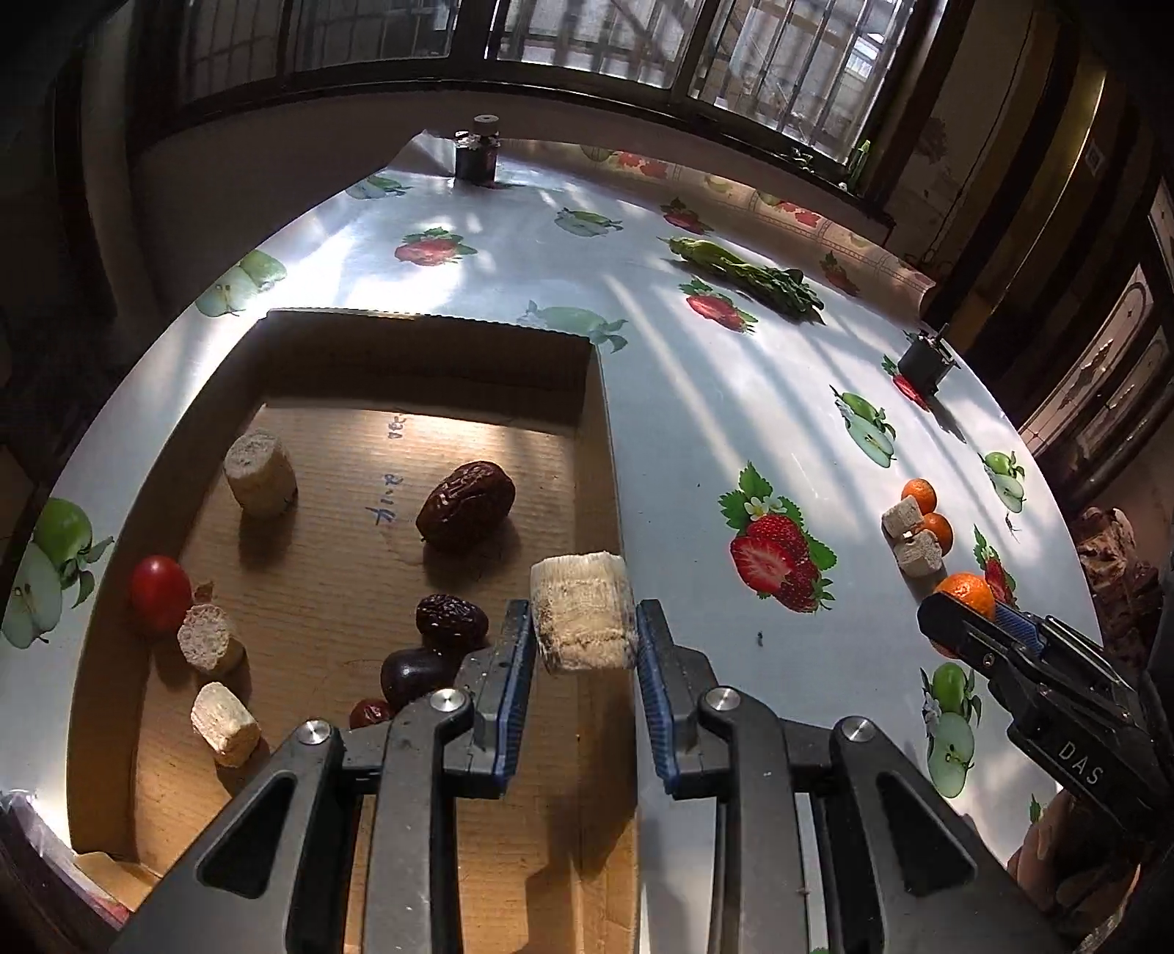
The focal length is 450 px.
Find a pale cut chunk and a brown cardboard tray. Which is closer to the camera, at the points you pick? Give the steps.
Pale cut chunk: at (580, 594), depth ~ 11.6 cm
Brown cardboard tray: at (376, 405), depth ~ 22.2 cm
Depths: 11.6 < 22.2
Answer: pale cut chunk
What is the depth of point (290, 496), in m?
0.177
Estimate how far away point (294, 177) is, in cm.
92.3
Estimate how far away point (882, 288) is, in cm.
58.6
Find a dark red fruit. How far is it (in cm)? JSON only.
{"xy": [368, 710], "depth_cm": 12.8}
